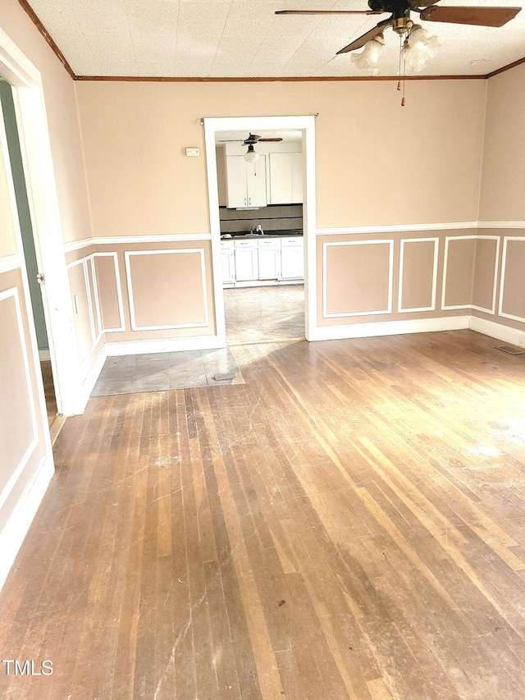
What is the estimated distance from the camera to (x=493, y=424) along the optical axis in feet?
10.6

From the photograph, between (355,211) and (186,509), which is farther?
(355,211)

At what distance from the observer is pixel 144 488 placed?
8.59 ft

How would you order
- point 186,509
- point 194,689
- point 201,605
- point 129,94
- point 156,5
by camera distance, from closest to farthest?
point 194,689 → point 201,605 → point 186,509 → point 156,5 → point 129,94

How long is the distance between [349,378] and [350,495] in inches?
72.0

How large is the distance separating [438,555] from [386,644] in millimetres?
531

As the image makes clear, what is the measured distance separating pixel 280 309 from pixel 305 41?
3854 millimetres

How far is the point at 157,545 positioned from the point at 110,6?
3.17 metres

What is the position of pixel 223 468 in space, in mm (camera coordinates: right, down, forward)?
(-218, 666, 2791)

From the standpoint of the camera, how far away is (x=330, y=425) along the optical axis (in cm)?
332

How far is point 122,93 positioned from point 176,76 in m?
0.53

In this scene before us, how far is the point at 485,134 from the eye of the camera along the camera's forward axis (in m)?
5.26

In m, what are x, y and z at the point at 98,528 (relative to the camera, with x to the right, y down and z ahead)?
(-0.75, 0.82, 2.28)

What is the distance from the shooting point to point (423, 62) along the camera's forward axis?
280 cm

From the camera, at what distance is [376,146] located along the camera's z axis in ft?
16.9

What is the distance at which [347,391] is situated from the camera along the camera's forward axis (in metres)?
3.95

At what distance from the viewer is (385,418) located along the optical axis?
3410 mm

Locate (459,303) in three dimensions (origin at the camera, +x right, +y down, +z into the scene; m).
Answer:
(2.26, -0.54, 5.72)

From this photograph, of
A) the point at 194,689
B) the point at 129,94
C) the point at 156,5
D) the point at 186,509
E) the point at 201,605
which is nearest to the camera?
the point at 194,689

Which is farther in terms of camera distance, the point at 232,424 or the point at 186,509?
the point at 232,424

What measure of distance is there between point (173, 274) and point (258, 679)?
415cm

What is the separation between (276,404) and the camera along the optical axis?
368cm

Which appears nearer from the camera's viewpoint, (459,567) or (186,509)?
(459,567)
